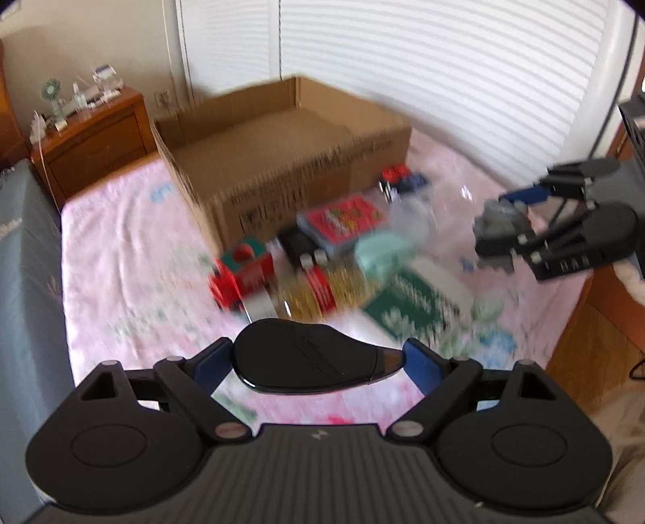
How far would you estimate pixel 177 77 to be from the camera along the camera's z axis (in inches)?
45.02

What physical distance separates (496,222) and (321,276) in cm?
14.9

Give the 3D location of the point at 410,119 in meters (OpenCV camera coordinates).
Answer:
(0.196, -0.326, 0.568)

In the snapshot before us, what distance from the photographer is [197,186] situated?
31.8 cm

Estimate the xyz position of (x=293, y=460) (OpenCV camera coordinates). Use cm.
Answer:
(-0.5, 3.7, 5.0)

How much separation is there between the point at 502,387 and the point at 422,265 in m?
0.151

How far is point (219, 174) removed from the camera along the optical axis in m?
0.333

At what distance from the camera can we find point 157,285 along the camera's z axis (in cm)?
25.6

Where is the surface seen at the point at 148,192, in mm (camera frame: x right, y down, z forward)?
(-225, -104, 340)

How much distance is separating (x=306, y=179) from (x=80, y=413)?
246 millimetres

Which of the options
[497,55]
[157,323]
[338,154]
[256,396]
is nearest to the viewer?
[256,396]

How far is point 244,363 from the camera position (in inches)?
5.12

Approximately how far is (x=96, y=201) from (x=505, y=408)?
47.1 centimetres

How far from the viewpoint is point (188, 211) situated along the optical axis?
31.2cm

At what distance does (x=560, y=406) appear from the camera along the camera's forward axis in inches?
2.13

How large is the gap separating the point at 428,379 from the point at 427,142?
0.413m

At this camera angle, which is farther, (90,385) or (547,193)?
(547,193)

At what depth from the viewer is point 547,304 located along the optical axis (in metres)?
0.245

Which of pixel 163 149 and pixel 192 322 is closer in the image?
pixel 192 322

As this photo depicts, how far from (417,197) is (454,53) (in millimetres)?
393

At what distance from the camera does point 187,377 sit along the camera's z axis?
0.082 metres

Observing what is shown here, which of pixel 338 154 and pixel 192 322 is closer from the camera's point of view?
pixel 192 322

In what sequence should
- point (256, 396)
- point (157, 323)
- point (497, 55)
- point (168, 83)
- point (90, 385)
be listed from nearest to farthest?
1. point (90, 385)
2. point (256, 396)
3. point (157, 323)
4. point (497, 55)
5. point (168, 83)
